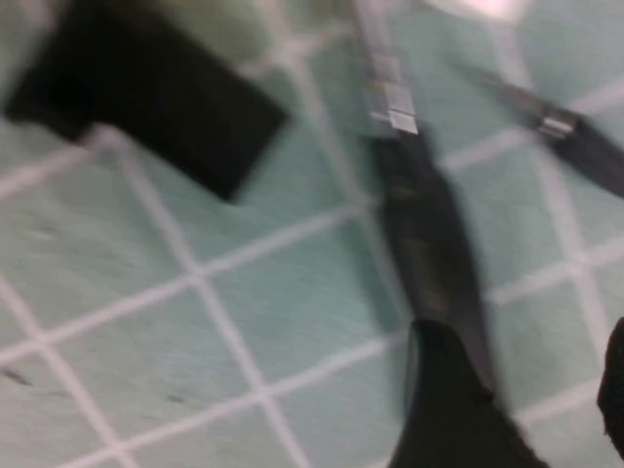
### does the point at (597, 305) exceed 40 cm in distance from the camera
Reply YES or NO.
NO

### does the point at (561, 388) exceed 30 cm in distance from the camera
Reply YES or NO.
NO

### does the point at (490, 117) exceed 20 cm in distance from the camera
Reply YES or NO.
NO

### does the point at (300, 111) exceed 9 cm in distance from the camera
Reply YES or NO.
YES

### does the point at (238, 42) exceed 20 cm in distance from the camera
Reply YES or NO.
NO

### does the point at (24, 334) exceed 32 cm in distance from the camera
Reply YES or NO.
NO

